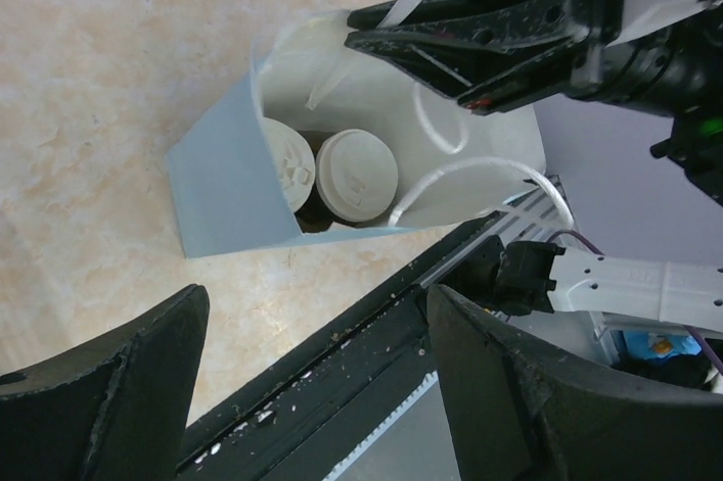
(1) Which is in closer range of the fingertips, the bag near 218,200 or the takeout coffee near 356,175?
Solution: closer: the bag
